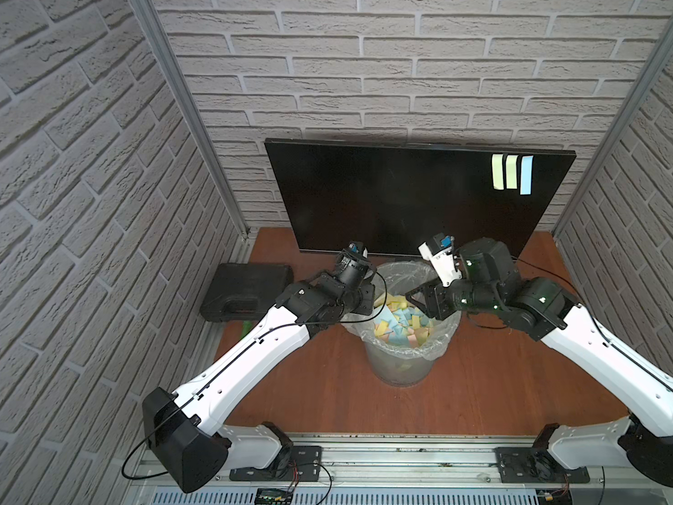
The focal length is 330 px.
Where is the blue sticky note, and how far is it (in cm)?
(527, 160), 64.7 cm
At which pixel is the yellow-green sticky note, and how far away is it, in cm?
(511, 161), 65.2 cm
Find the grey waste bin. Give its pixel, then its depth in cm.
(401, 369), 77.1 cm
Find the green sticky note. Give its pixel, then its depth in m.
(497, 159), 0.650 m
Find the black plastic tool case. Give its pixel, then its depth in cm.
(233, 295), 96.0 cm
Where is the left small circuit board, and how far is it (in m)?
(264, 496), 0.737 m
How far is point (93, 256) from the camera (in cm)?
61.3
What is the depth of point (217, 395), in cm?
41.5
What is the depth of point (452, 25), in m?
0.759
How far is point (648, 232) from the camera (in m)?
0.841
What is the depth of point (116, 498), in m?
0.688
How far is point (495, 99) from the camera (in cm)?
89.7
